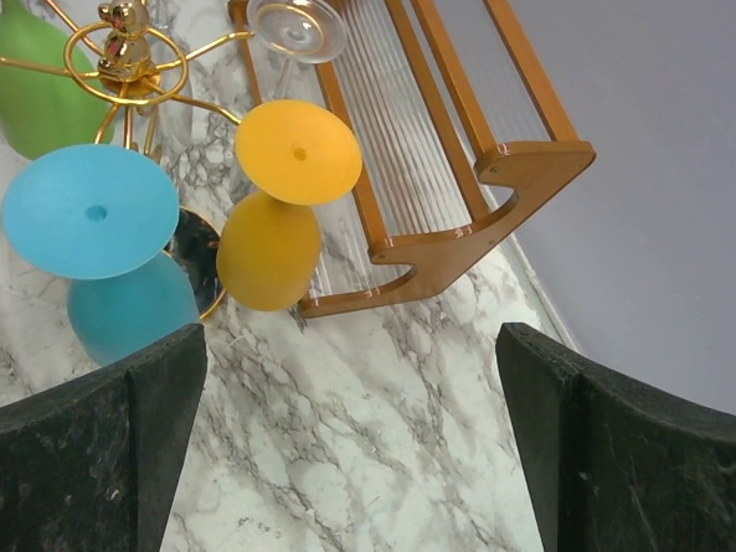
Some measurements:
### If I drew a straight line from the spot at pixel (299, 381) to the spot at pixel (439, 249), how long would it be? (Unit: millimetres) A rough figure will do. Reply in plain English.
Taking depth into account, the spot at pixel (299, 381) and the spot at pixel (439, 249) are 212 mm apart.

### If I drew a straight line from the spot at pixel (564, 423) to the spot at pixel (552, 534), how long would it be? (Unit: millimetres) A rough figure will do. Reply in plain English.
Taking depth into account, the spot at pixel (564, 423) and the spot at pixel (552, 534) are 28 mm apart.

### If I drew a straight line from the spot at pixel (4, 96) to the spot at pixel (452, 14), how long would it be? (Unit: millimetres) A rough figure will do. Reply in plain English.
Taking depth into account, the spot at pixel (4, 96) and the spot at pixel (452, 14) are 380 mm apart.

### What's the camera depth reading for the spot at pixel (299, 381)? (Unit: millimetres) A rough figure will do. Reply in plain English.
Seen from the camera, the spot at pixel (299, 381) lies at a depth of 541 mm.

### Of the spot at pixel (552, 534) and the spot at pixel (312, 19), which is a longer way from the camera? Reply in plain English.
Given the spot at pixel (552, 534) and the spot at pixel (312, 19), the farther one from the lens is the spot at pixel (312, 19).

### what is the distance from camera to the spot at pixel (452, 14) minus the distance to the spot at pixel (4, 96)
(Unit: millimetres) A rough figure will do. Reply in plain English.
Depth-wise, the spot at pixel (452, 14) exceeds the spot at pixel (4, 96) by 96 mm.

